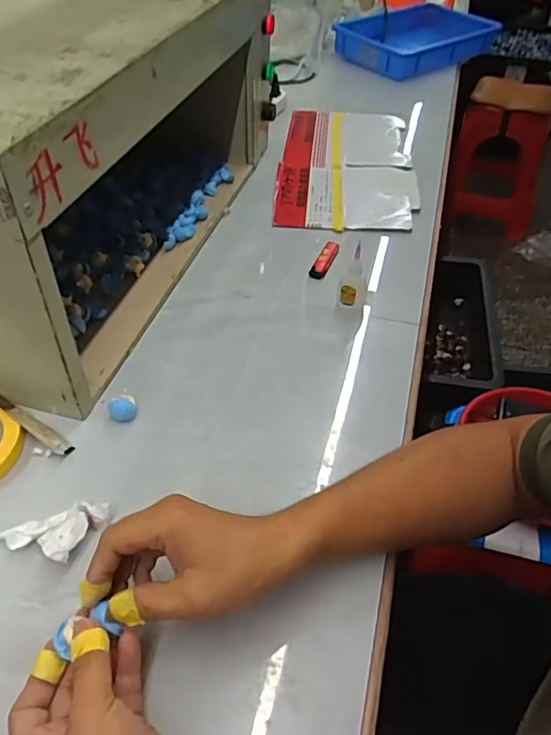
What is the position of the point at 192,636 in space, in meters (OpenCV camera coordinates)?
(-0.061, 0.198, 0.420)

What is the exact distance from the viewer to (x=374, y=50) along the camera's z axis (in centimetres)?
124.5

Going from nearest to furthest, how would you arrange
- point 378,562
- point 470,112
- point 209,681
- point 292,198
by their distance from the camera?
point 209,681 < point 378,562 < point 292,198 < point 470,112

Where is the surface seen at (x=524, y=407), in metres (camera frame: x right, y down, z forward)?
(0.399, 0.064, 0.919)

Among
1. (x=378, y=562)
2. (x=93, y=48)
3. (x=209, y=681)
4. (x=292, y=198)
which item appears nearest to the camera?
(x=209, y=681)

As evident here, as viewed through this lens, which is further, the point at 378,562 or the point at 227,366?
the point at 227,366

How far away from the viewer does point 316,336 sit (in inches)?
26.44

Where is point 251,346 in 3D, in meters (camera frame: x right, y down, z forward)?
(-0.028, -0.025, 0.654)

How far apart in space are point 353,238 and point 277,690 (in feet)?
1.94

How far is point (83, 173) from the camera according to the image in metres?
0.47

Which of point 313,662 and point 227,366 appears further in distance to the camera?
point 227,366

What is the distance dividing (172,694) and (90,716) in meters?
0.09

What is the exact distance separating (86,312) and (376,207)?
458 mm

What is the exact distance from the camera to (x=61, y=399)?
558 millimetres

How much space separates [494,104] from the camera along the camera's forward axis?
70.55 inches

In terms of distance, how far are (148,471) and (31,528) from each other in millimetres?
109

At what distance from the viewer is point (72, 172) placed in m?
0.46

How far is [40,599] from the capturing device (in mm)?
448

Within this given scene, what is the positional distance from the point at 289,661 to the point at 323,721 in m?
0.04

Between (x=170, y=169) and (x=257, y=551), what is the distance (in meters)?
0.67

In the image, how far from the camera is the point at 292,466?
541 mm

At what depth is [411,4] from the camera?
1415 mm

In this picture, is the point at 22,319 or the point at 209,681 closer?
the point at 209,681
